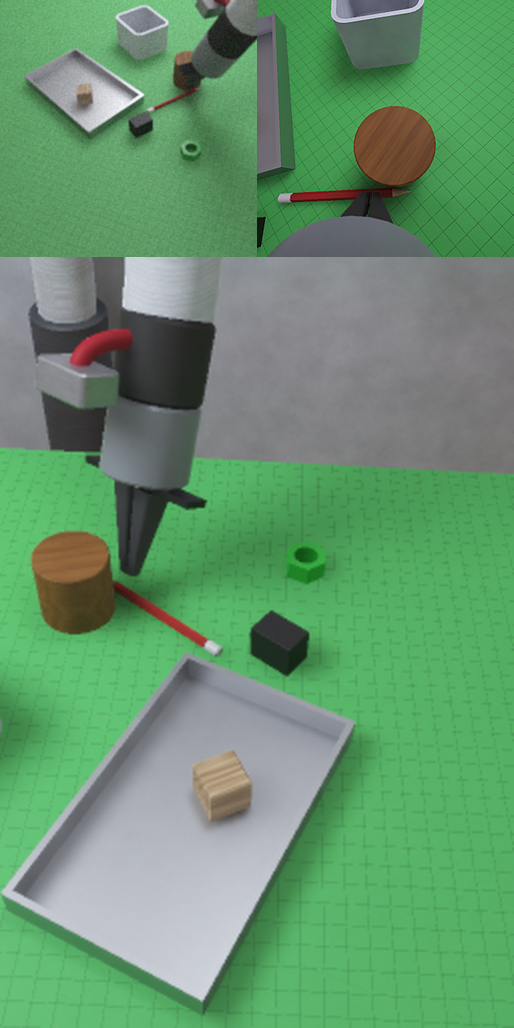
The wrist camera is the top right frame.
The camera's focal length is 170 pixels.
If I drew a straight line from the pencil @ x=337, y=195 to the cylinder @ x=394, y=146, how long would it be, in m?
0.086m

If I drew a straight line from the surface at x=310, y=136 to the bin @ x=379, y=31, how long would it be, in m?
0.138m

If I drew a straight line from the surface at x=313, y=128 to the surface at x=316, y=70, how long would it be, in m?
0.083m

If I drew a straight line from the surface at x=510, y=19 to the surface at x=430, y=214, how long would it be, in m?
0.261m

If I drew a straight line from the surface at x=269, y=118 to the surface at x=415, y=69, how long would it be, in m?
0.190m

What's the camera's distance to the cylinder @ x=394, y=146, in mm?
122mm

